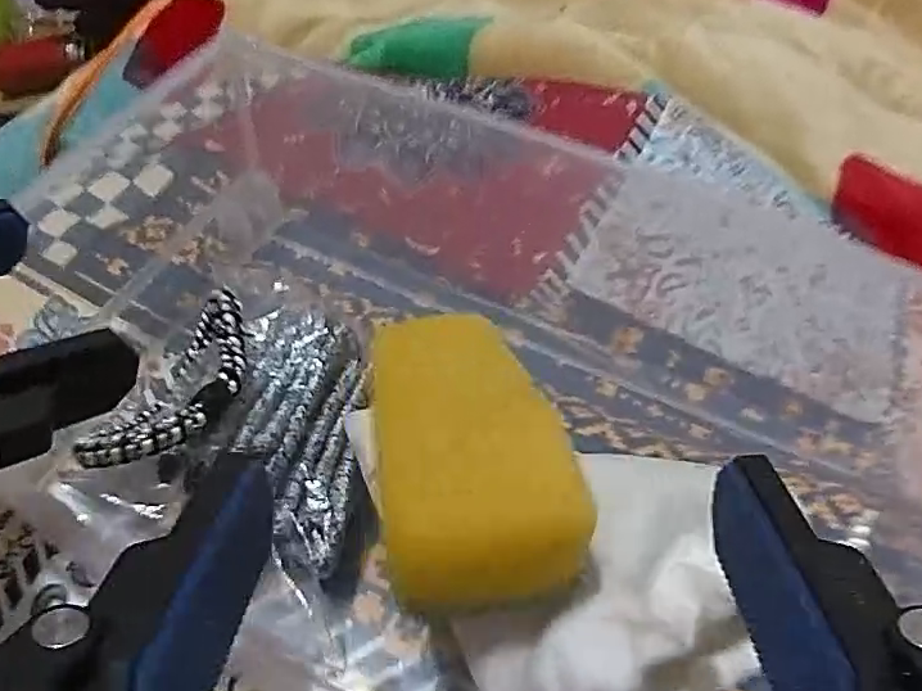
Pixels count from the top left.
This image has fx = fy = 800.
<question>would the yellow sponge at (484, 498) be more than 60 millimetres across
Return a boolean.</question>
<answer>false</answer>
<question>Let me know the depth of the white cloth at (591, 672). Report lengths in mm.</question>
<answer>around 142 millimetres</answer>
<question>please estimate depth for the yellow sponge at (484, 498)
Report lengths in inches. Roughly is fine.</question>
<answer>around 5 inches</answer>
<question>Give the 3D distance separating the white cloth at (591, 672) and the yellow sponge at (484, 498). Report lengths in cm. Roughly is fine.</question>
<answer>around 4 centimetres</answer>
